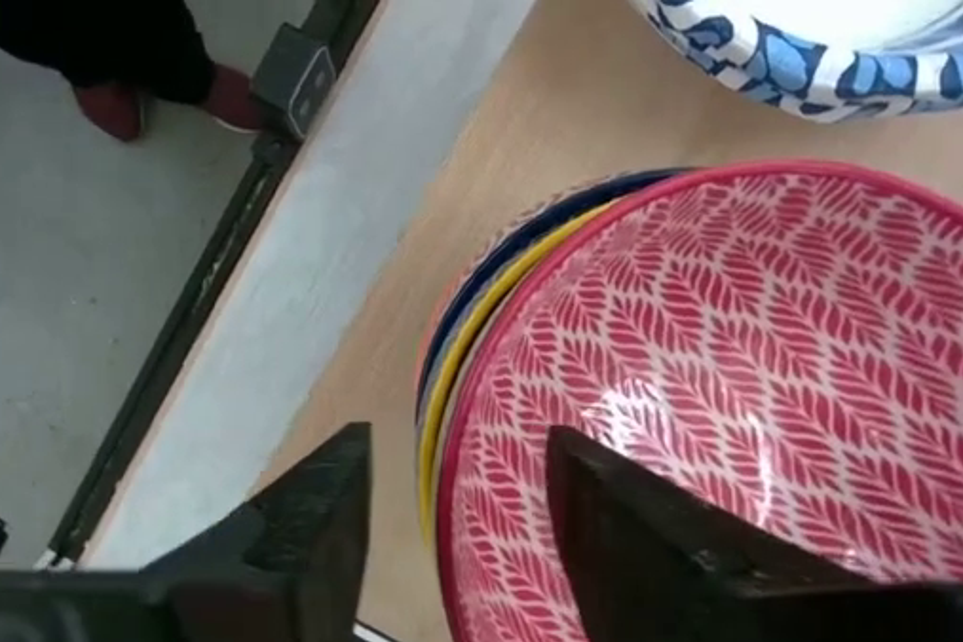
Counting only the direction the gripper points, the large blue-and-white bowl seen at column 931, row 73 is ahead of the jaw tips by 101 millimetres.
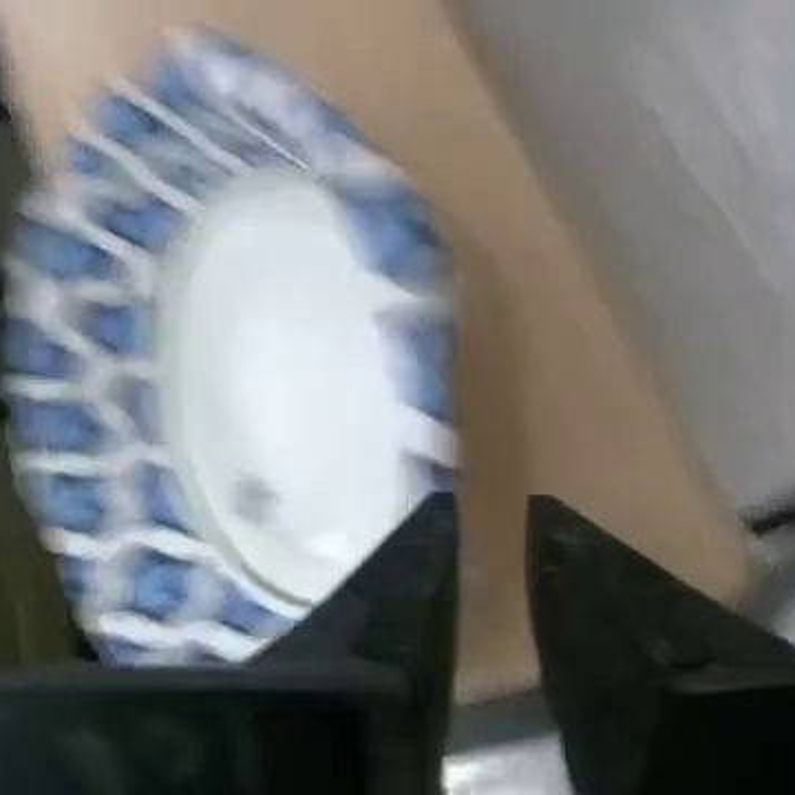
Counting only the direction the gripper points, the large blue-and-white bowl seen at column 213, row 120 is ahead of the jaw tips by 99 millimetres.
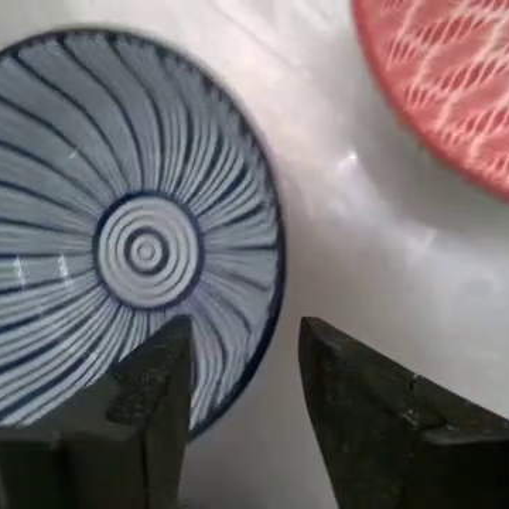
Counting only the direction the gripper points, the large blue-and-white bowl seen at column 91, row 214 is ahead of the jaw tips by 78 millimetres.
